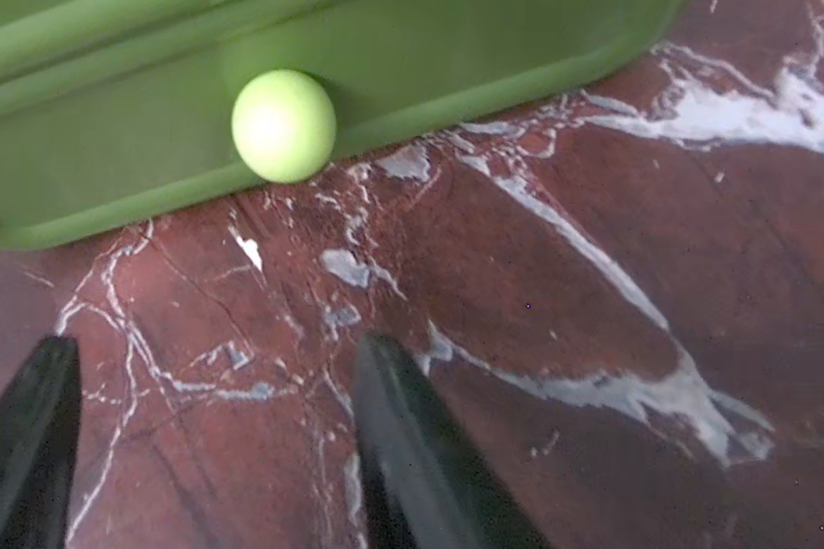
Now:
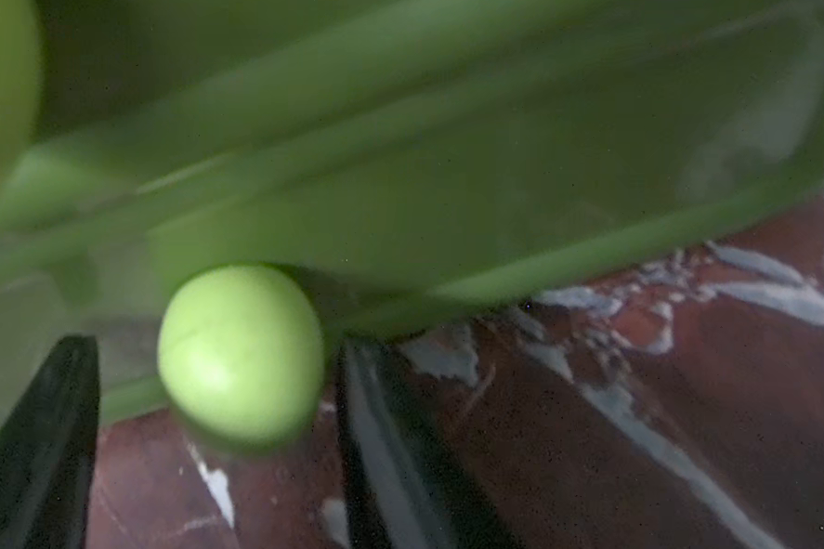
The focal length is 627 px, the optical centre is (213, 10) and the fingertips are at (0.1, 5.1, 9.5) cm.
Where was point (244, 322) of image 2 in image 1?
[289, 99]
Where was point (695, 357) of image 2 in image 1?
[567, 158]
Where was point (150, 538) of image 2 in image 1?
[203, 281]
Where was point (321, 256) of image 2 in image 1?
[336, 69]
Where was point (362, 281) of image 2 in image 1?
[358, 95]
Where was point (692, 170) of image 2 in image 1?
[566, 29]
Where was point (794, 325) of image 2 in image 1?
[629, 138]
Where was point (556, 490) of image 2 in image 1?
[474, 236]
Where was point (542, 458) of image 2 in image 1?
[467, 219]
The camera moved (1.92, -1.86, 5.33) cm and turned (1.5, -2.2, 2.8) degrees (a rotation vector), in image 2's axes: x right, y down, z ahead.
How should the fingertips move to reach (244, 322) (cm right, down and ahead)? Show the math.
In image 1: (289, 99)
Lens distortion: small
Without the rotation = (289, 99) rotated by (-1.5, 2.2, -2.8) degrees = (319, 112)
Shift in y = 112 - 322 = -210 px
Pixels from centre = 112 - 10 = 102 px
Depth = (focal length × move down - pixels from centre × move ahead) / shift = (627 × (-1.86) - 102 × 5.33) / (-210) = (-1166.22 - 543.66) / (-210) = -1709.88 / (-210) = 8.1 cm
Right of the camera ≈ 0.4 cm
Down from the camera ≈ 3.8 cm
From the fingertips = (right, down, depth) - fingertips = (0.4, 3.8, 8.1) - (0.1, 5.1, 9.5) = (0.3, -1.3, -1.4) cm
Between the fingers? maybe
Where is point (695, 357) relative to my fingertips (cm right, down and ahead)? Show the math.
In image 1: (567, 158)
Lens distortion: small
Without the rotation = (567, 158) rotated by (-1.5, 2.2, -2.8) degrees = (609, 160)
Shift in y = 160 - 357 = -197 px
Pixels from centre = 160 - 10 = 150 px
Depth = (focal length × move down - pixels from centre × move ahead) / shift = (627 × (-1.86) - 150 × 5.33) / (-197) = (-1166.22 - 799.5) / (-197) = -1965.72 / (-197) = 10.0 cm
Right of the camera ≈ 7.7 cm
Down from the camera ≈ 5.2 cm
From the fingertips = (right, down, depth) - fingertips = (7.7, 5.2, 10.0) - (0.1, 5.1, 9.5) = (7.6, 0.1, 0.5) cm
Between the fingers? no
